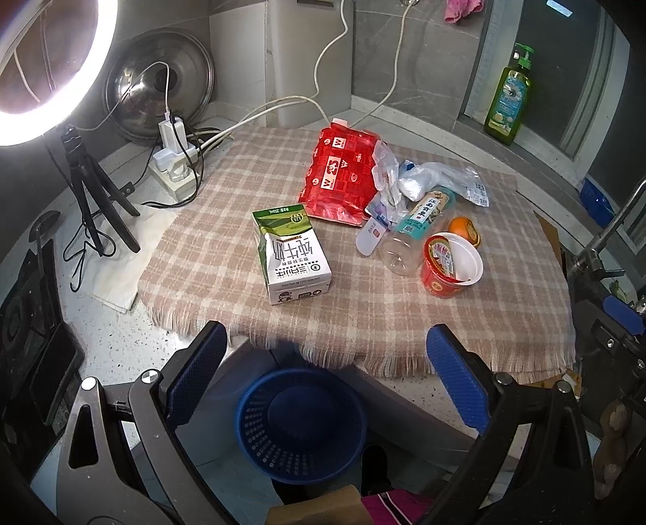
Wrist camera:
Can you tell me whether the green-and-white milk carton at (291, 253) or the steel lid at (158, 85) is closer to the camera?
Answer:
green-and-white milk carton
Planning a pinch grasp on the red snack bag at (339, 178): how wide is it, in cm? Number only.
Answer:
9.7
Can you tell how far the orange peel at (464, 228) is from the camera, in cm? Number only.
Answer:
29.3
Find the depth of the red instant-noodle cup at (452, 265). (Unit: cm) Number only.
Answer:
28.1
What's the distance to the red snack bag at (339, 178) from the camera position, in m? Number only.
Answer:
0.338
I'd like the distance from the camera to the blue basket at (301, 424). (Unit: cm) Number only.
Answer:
57.1
